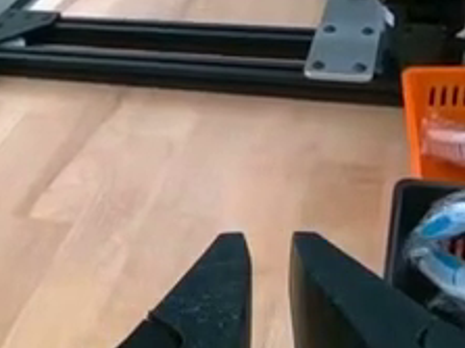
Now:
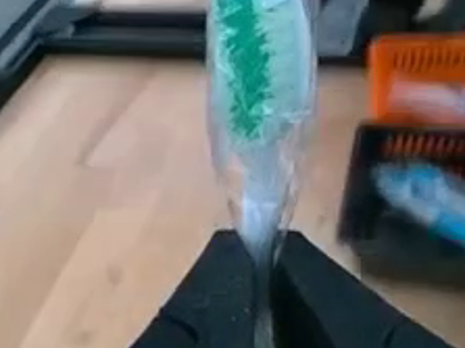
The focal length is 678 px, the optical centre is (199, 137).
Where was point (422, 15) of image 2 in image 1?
[463, 40]
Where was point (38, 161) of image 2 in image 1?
out of view
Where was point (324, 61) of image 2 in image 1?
[336, 91]
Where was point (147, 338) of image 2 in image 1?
on the gripper
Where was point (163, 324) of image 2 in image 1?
on the gripper
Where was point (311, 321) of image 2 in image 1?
on the gripper
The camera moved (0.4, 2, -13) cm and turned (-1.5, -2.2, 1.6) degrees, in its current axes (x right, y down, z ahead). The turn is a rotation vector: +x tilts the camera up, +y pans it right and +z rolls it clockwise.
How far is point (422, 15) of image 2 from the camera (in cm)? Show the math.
Match in image 1: (463, 40)
Lens distortion: small
Without the rotation = (463, 40) rotated by (1.5, 2.2, -1.6) degrees = (492, 12)
Shift in x = 492 - 422 = 70 px
Pixels from centre = 492 - 199 = 293 px
Depth = (focal length * move right - pixels from centre * move ahead) / shift = (678 * 0.4 - 293 * (-13)) / 70 = (271.2 - (-3809)) / 70 = 4080.2 / 70 = 58.3 cm
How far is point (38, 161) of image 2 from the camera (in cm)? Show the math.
Match in image 1: out of view, so can't triangulate
Depth: about 59.1 cm
